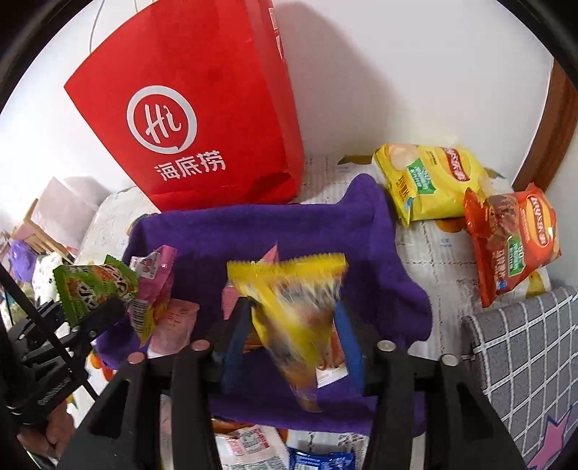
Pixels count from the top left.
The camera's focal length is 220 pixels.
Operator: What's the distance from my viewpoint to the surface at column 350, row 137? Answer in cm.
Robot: Maybe 29.9 centimetres.
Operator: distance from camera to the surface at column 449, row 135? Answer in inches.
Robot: Roughly 10.1 inches.
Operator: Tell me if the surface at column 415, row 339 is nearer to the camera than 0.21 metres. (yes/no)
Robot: Yes.
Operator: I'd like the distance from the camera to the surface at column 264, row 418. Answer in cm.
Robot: Close to 13.3 centimetres.
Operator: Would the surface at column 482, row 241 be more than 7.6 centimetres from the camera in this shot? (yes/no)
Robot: Yes.
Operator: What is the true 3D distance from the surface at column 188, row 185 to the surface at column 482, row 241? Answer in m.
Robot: They're about 0.348 metres apart.
